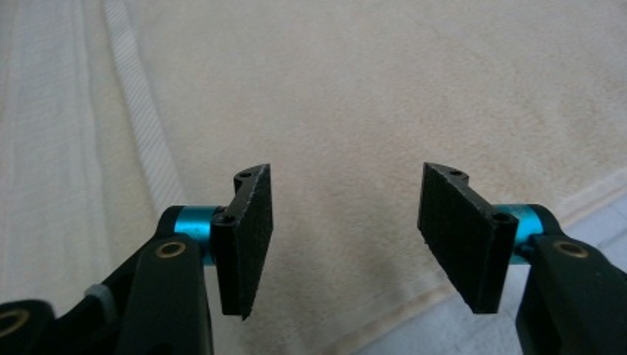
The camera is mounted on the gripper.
(1) I need the actual distance from the spot at pixel <96, 18> to the spot at pixel <470, 333>, not the on-screen one. Report lengths in m. Number only.
Solution: 0.29
(2) Which is closer to where the photo was taken from, the spot at pixel <345, 40> or the spot at pixel <416, 181>?
Solution: spot at pixel <416, 181>
(3) how far away is the spot at pixel <377, 122> from the camera in this shot
Report lengths in m. Number only.
Solution: 0.16
(4) which is nearer, the spot at pixel <476, 203> or the spot at pixel <170, 160>
Solution: spot at pixel <476, 203>
(5) Answer this for the image: the spot at pixel <96, 18> closer to the camera than the spot at pixel <470, 333>?
Solution: No.
(6) I need the actual distance from the spot at pixel <476, 203> to the spot at pixel <170, 160>, not the on-screen one. Report lengths in m. Number only.
Solution: 0.13
